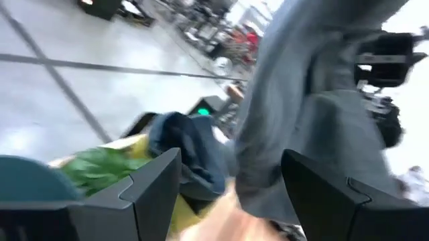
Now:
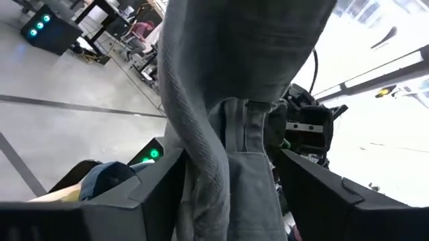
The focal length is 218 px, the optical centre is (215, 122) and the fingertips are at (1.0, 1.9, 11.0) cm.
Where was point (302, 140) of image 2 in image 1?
[376, 74]
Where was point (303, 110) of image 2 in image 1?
[382, 39]
